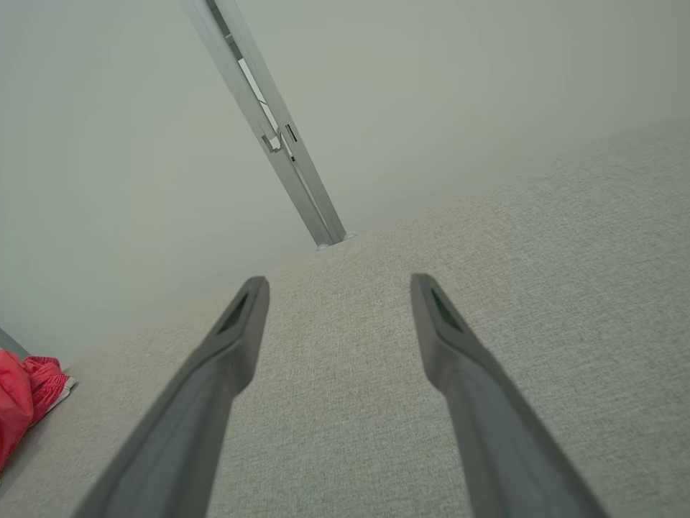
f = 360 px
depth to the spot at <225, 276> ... 33.0 in
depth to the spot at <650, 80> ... 24.2 in
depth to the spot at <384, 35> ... 23.2 in
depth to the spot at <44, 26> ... 22.6 in
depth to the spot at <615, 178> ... 13.4 in
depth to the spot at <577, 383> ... 7.9 in
